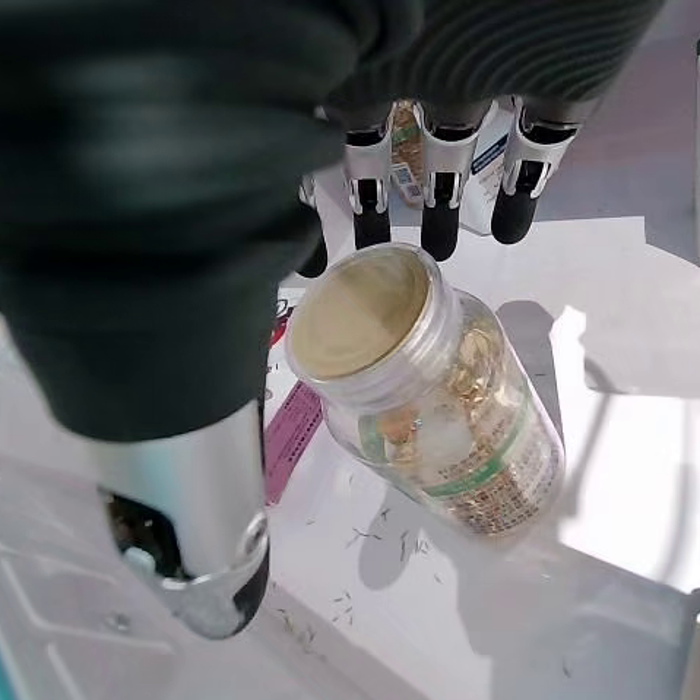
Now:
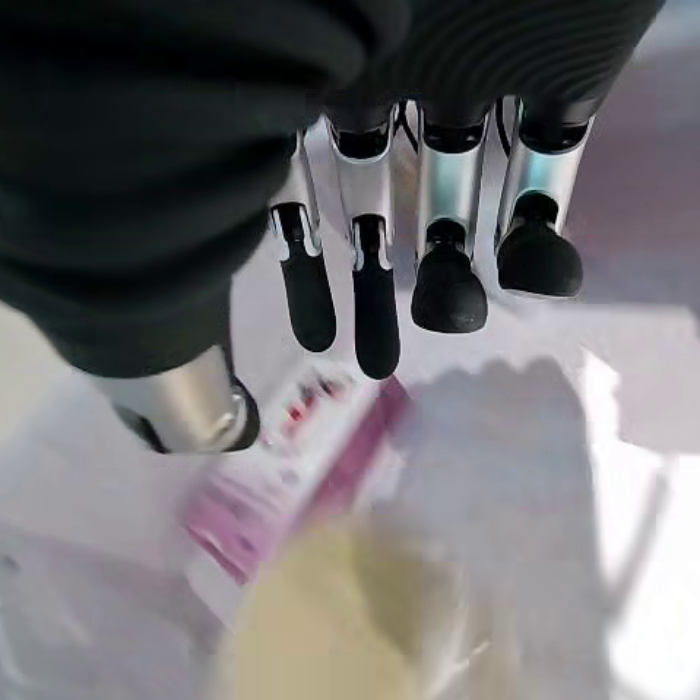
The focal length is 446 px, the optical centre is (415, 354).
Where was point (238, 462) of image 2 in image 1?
hidden
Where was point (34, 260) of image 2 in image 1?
on the gripper
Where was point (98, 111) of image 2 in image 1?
on the gripper
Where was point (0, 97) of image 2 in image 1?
on the gripper
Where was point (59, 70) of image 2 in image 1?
on the gripper
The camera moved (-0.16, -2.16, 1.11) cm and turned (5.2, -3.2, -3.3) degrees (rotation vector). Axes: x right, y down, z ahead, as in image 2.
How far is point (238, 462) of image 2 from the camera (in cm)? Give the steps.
Same point in image 1: hidden, so can't triangulate
Depth by eye ≈ 22.0 cm
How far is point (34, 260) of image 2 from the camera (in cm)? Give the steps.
Same point in image 1: it moves with the camera, so can't triangulate
Depth by eye ≈ 4.0 cm
